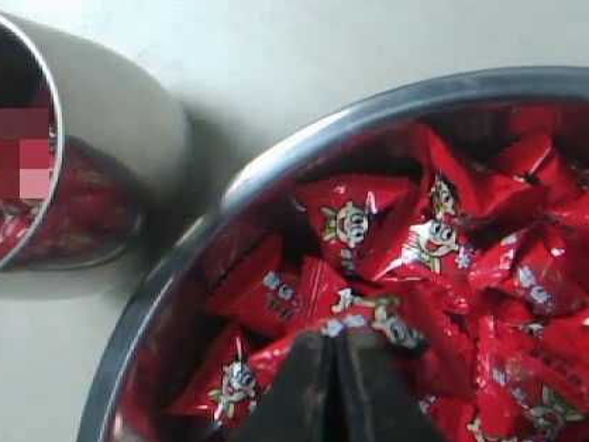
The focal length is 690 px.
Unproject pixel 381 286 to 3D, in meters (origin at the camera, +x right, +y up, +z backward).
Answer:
(0.024, -0.018, -0.194)

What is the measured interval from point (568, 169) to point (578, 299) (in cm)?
3.4

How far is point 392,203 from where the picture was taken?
186mm

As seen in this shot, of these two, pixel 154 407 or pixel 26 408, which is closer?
pixel 154 407

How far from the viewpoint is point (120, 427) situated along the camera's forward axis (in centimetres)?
19.3

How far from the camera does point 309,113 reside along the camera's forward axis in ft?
0.704

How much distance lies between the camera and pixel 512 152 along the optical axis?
0.587 ft

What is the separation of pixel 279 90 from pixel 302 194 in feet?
0.153

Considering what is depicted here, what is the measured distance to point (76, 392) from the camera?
236mm

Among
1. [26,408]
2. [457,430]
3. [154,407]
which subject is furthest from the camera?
[26,408]

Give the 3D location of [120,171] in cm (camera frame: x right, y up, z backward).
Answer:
(-4.3, 1.2, -17.5)

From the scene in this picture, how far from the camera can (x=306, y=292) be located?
195mm

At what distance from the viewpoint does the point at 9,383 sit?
0.244 m

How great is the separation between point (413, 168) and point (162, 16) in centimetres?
10.5

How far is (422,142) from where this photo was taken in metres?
0.174

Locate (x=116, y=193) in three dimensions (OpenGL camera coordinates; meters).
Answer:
(-0.044, 0.007, -0.177)

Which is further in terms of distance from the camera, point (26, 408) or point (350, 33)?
point (26, 408)

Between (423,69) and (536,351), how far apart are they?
88 millimetres

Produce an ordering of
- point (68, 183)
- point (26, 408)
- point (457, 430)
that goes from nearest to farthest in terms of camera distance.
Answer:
point (68, 183) < point (457, 430) < point (26, 408)

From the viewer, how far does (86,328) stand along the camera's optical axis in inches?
9.28

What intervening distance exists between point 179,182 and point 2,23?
0.215 ft

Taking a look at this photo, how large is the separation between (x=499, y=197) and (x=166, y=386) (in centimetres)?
10.6

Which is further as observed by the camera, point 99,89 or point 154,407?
point 154,407
